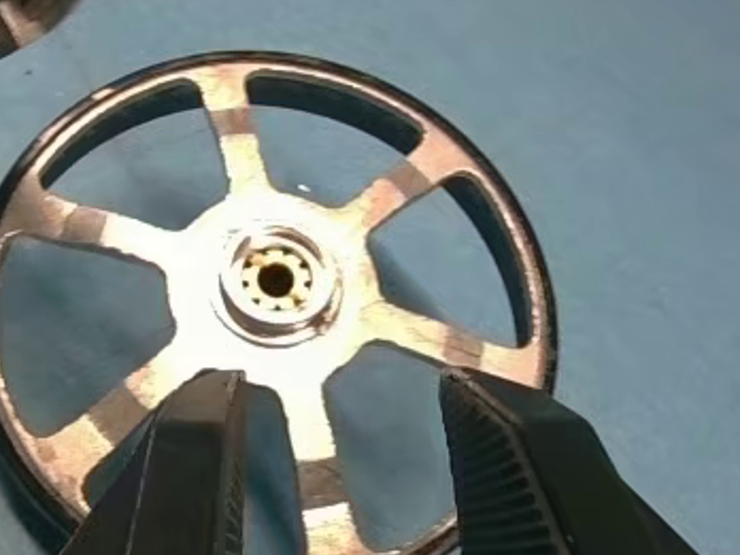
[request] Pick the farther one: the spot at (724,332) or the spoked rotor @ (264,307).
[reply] The spot at (724,332)
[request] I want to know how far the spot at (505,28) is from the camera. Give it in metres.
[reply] Approx. 0.236 m
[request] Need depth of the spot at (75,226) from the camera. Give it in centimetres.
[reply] Approx. 11.7 cm
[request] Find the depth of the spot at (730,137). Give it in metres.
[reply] Approx. 0.251 m
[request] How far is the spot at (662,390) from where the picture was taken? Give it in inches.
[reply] Approx. 7.3 in
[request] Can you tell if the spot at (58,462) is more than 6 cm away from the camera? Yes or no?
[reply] Yes
